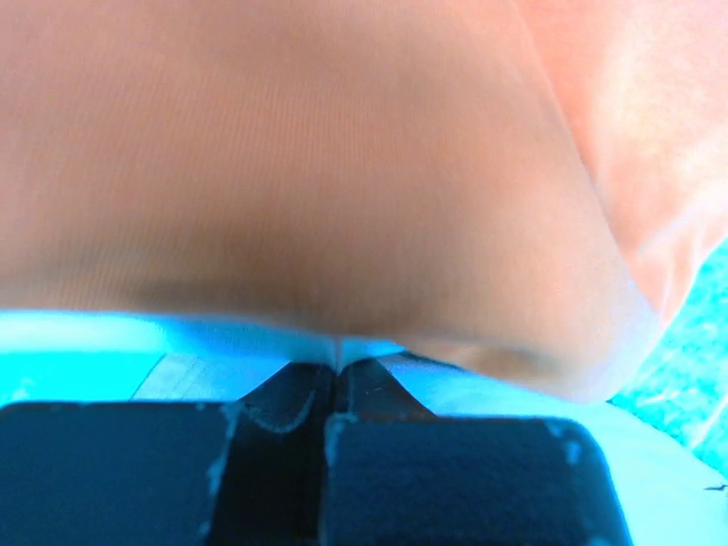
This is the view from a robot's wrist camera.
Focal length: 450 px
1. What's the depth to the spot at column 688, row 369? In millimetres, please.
About 281 millimetres from the camera.
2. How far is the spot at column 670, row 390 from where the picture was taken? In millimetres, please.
I'd say 282 millimetres.
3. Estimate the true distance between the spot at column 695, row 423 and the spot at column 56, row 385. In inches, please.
About 14.7 inches.
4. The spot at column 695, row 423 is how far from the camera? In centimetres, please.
About 29.6 centimetres from the camera.
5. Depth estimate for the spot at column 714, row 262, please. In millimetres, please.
I'd say 263 millimetres.
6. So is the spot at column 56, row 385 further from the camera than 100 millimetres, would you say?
Yes.
